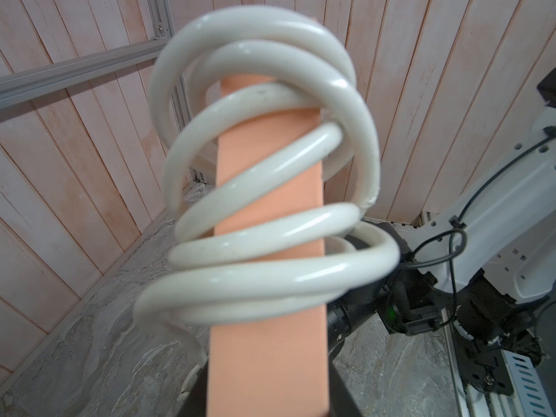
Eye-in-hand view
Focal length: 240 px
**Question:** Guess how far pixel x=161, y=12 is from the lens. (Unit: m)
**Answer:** Pixel x=161, y=12 sits about 0.576 m away.

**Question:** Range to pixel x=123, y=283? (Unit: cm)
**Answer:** About 52.3 cm.

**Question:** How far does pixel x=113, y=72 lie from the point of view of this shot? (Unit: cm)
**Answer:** The depth is 51.9 cm.

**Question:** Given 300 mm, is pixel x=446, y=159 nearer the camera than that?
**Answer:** no

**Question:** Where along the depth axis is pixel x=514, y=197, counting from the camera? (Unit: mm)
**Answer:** 236 mm, roughly.

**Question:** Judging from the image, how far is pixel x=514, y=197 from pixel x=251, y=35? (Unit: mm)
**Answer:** Looks like 285 mm.

